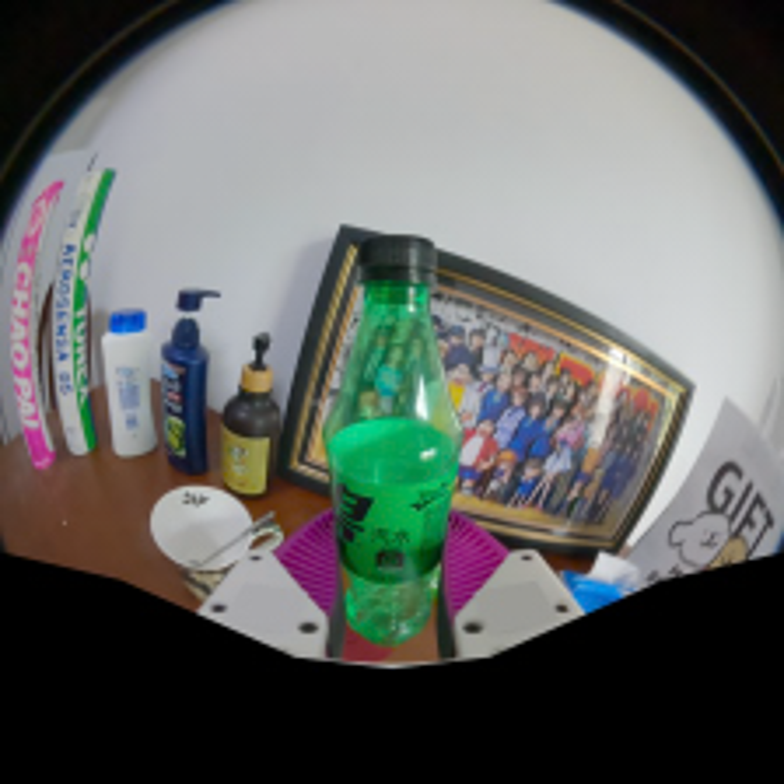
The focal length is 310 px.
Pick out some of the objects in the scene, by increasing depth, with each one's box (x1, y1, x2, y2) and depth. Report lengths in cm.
blue tissue pack: [560, 570, 630, 612]; 23.7 cm
dark blue pump bottle: [161, 290, 220, 476]; 28.6 cm
brown pump bottle: [220, 332, 280, 497]; 31.2 cm
framed group photo: [280, 228, 693, 553]; 37.0 cm

